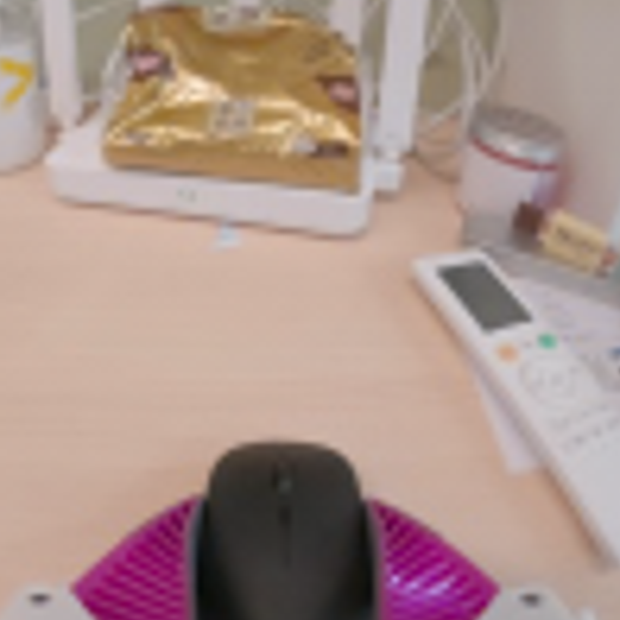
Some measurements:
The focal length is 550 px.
### Determine whether the spot at pixel (604, 566) or the spot at pixel (559, 161) is closer to the camera.
The spot at pixel (604, 566).

### The spot at pixel (566, 91) and the spot at pixel (332, 85): which of them is farther from the lens?
The spot at pixel (566, 91).

### Estimate the distance between the camera and the spot at pixel (136, 218). No need to be exact.
346 millimeters.

### What is the depth value of the spot at pixel (60, 559)? No need to be exact.
177 millimeters.

### Need depth of the spot at pixel (287, 136) from the camera. No need to be exact.
300 millimeters.

